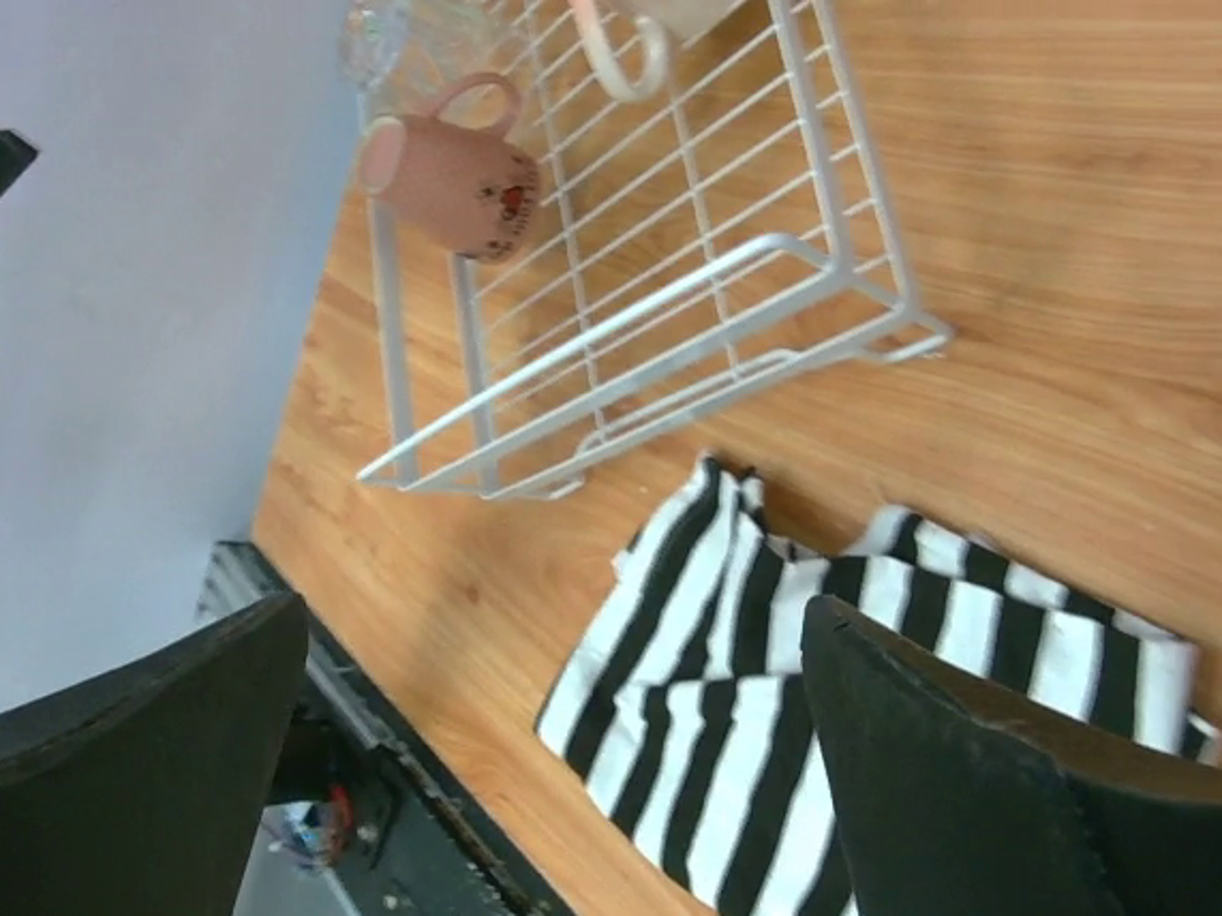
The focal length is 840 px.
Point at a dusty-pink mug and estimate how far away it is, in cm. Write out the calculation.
Location: (452, 180)
Opposite edges: (425, 109), (499, 259)
Size in the image = √((499 − 425)² + (259 − 109)²) = 167 px
Real size ≈ 8.9 cm
Depth = focal length × real size / size in the image = 840 × 8.9 / 167 = 44.8 cm
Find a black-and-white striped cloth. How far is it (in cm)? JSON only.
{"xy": [675, 707], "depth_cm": 41.7}
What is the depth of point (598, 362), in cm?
50.2
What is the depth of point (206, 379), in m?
0.791
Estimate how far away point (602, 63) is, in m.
0.385
